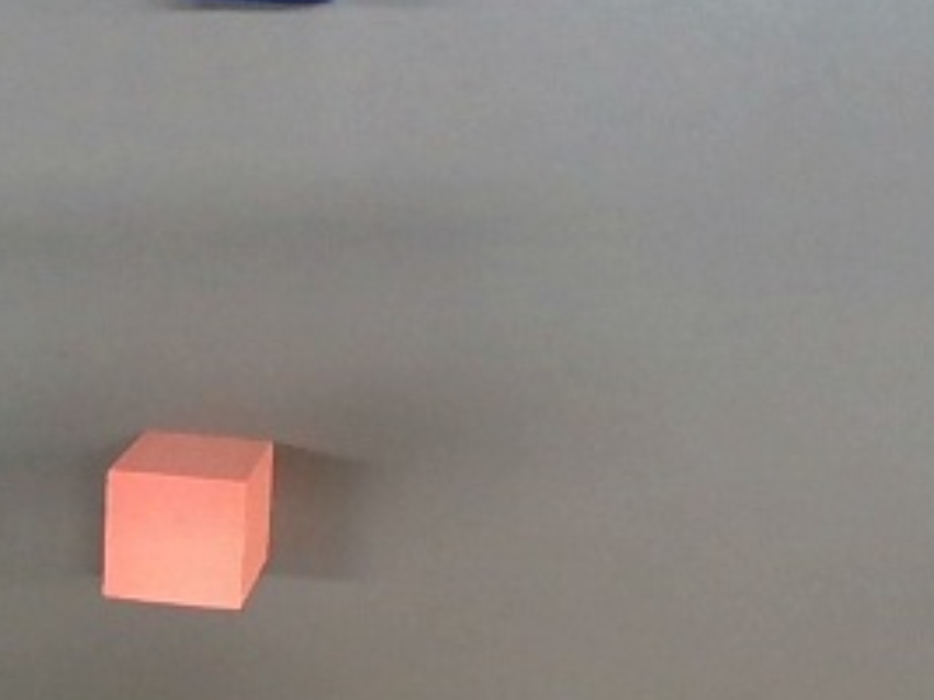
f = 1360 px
Input: Let's figure out how wide the orange block @ (x=183, y=495) is. Report lengths in centimeters. Number only.
Output: 7.0
Input: Work out how far the orange block @ (x=183, y=495) is from the camera's viewpoint. Report lengths in centimeters. Number only.
Output: 59.4
